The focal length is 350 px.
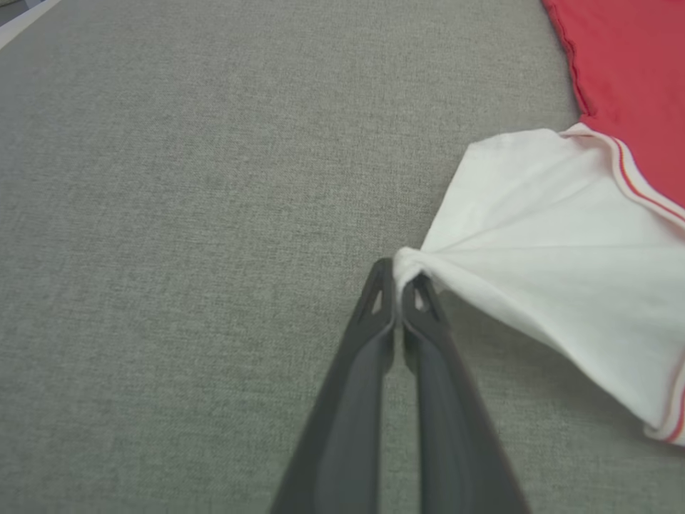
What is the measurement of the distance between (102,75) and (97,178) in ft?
0.279

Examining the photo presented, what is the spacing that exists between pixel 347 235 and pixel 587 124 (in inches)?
5.77

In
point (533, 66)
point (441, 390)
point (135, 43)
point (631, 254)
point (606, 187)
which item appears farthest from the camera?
point (135, 43)

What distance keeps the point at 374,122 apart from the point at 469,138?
51 mm

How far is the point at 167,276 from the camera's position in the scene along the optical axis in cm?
15.1

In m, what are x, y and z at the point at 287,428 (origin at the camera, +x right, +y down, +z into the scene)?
(-0.019, 0.061, 0.128)

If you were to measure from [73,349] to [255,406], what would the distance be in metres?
0.073

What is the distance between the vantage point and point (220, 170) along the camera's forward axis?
17.2cm

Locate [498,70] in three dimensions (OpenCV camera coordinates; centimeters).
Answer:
(9.6, -11.6, 20.0)

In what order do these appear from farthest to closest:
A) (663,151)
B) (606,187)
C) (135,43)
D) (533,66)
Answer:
(135,43) → (533,66) → (663,151) → (606,187)

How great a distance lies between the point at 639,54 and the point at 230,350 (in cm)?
31.4

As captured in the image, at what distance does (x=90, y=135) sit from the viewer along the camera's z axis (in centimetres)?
18.8

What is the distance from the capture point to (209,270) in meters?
0.151

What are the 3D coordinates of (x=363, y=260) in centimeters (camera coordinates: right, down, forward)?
(0.9, 0.1, 14.9)

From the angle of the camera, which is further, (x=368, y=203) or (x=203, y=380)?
(x=368, y=203)

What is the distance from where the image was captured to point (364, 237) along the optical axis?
0.154 meters

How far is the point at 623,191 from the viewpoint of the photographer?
14.1cm

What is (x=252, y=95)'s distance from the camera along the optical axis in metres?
0.196

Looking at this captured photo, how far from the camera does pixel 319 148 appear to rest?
0.577 feet

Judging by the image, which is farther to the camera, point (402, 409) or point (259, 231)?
point (259, 231)

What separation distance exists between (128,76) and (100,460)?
7.84 inches

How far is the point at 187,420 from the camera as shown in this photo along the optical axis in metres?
0.130
